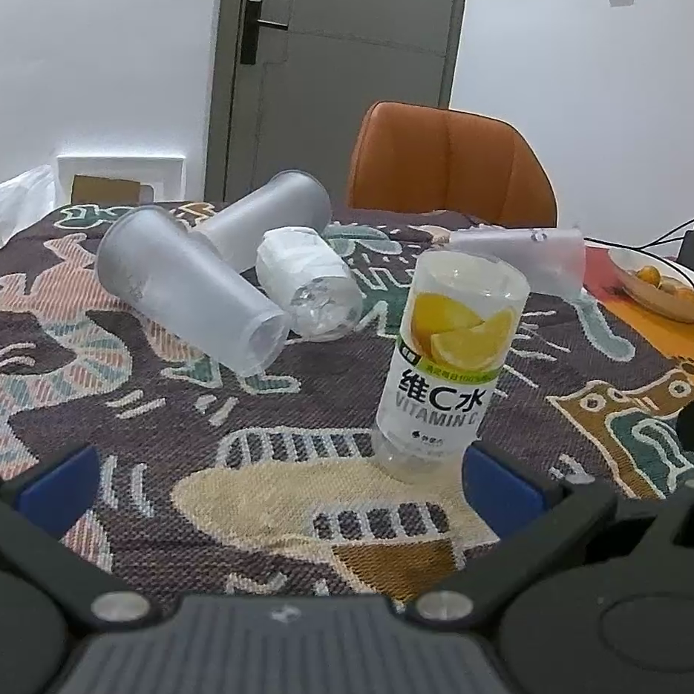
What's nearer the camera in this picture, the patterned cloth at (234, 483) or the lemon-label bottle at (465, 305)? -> The lemon-label bottle is closer to the camera.
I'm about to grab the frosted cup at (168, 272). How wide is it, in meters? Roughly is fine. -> Something like 0.07 meters.
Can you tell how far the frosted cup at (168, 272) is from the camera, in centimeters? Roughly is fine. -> Around 40 centimeters.
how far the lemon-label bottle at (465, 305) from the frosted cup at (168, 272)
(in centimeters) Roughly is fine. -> Roughly 23 centimeters.
